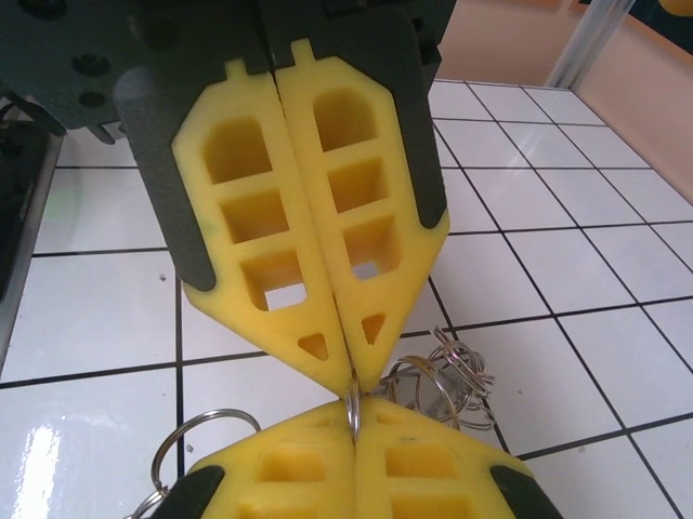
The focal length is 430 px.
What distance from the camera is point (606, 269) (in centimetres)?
41.8

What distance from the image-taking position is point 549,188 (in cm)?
49.2

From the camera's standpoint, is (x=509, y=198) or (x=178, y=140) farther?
(x=509, y=198)

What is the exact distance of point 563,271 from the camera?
0.40 m

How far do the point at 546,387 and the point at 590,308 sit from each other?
0.348ft

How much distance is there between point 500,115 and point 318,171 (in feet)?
1.92

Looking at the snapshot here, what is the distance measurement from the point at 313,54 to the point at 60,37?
46 millimetres

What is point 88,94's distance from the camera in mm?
94

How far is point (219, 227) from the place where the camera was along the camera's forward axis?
0.08m

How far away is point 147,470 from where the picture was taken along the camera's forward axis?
0.759 ft

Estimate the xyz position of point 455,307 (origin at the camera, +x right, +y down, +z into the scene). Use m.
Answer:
(0.089, 0.036, 0.349)

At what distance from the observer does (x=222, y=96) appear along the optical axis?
74 millimetres

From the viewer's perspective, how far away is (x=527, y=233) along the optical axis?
0.43 metres

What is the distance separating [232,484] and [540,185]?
51.1 cm

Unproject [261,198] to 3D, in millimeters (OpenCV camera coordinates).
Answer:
(-15, -12, 78)

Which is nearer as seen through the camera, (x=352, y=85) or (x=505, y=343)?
(x=352, y=85)

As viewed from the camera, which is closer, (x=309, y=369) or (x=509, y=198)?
(x=309, y=369)
